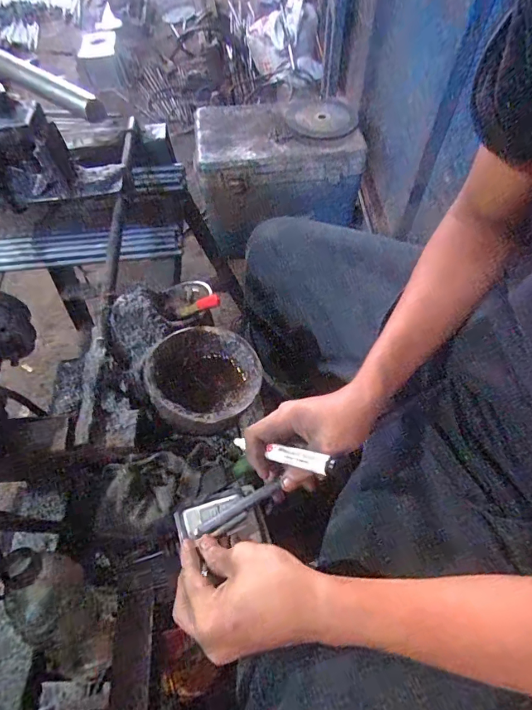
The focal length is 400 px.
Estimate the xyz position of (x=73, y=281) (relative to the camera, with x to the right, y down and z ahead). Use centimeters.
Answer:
(-46.4, -17.7, 96.2)

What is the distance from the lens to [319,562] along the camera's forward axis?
0.399 m

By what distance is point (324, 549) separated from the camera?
1.323ft

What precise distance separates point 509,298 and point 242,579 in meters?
0.326

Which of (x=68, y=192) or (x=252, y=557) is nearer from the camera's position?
(x=252, y=557)

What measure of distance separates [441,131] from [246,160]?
20.20 inches

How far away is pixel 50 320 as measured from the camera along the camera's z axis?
1.310 meters

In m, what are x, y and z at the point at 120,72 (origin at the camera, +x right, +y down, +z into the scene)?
(-0.793, -1.535, 2.167)

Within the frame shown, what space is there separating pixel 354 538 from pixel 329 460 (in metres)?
0.113

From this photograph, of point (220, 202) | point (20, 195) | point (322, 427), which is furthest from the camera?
point (220, 202)

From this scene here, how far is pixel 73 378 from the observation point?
559 millimetres

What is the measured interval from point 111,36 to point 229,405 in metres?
2.350

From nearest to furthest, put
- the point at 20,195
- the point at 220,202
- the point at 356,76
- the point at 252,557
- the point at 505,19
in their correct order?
the point at 252,557 < the point at 20,195 < the point at 505,19 < the point at 220,202 < the point at 356,76

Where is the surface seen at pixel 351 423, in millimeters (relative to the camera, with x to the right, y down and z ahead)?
(79, 63, 370)

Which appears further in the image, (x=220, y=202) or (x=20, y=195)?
(x=220, y=202)

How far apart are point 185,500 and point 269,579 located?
0.444 ft

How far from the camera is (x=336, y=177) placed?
1154 mm

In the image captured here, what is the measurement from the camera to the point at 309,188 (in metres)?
1.164

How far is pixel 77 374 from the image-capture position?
1.845 feet

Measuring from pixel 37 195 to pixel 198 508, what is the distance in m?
0.462

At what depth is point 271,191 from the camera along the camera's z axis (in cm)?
115.2

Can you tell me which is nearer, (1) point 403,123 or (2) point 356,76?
(1) point 403,123

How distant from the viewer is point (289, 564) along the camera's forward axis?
309 millimetres
